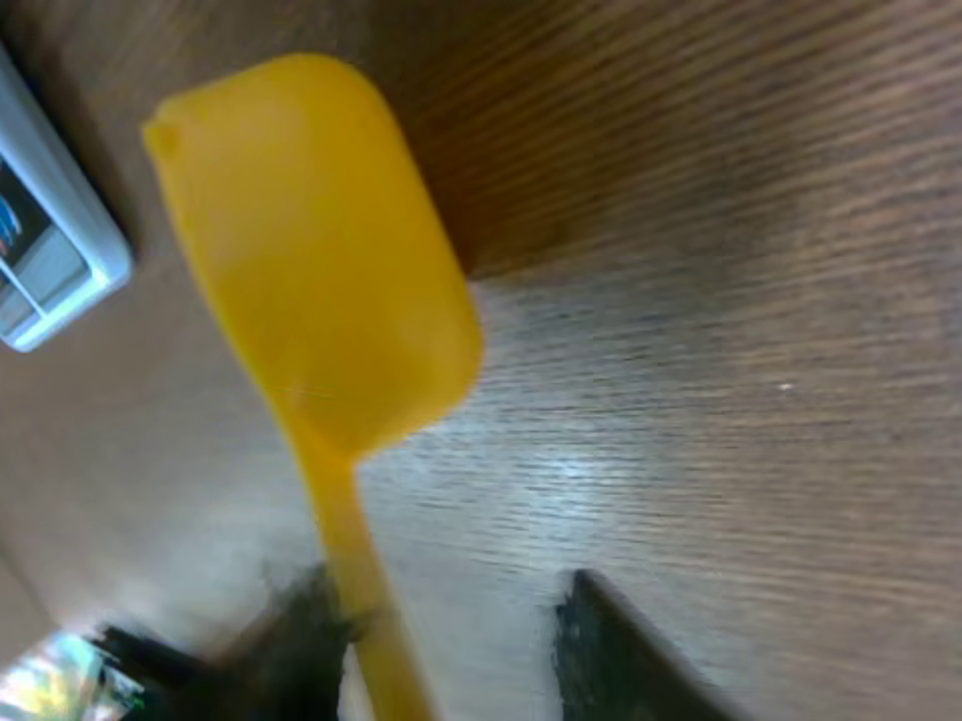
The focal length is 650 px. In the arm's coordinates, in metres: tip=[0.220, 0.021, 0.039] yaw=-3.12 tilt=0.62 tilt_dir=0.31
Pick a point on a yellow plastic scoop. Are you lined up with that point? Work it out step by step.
Yellow plastic scoop: pixel (325, 267)
Where the gripper would land if lowered vertically: (609, 413)
Offset right in the image ~ -0.028 m
Offset up in the image ~ 0.042 m
Image right, in the arm's axes = (cos(yaw), sin(yaw)) = (cos(-3.12), sin(-3.12)) = (-1.000, -0.022)
Image up, in the arm's axes = (-sin(yaw), cos(yaw)) = (0.022, -1.000)
Move = offset right * image right + offset up * image up = -0.028 * (-1.000, -0.022) + 0.042 * (0.022, -1.000) = (0.029, -0.041) m
New position = tip + move = (0.220, 0.021) + (0.029, -0.041) = (0.249, -0.020) m
Length of the move = sqrt(0.029**2 + (-0.041)**2) = 0.050 m
Lined up (within 0.02 m)? 0.050 >= 0.02, so no
